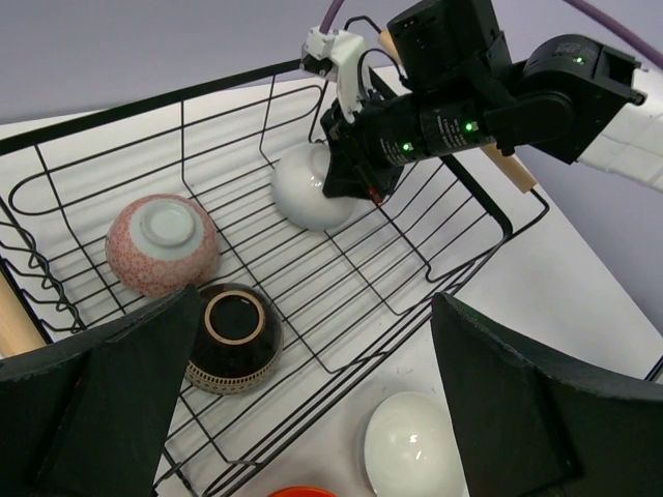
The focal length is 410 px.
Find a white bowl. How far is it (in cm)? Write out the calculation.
Pixel: (300, 171)
Edge pixels: (288, 151), (330, 229)
Span in the image = √((330 − 288)² + (229 − 151)²) = 89 px
Physical span ≈ 11.1 cm
Depth = focal length × physical span ÷ span in the image = 410 × 11.1 ÷ 89 = 51.1 cm
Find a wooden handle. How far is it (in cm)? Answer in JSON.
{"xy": [510, 165], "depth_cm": 44.0}
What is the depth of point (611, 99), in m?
0.258
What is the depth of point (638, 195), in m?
0.685
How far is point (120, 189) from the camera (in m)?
0.474
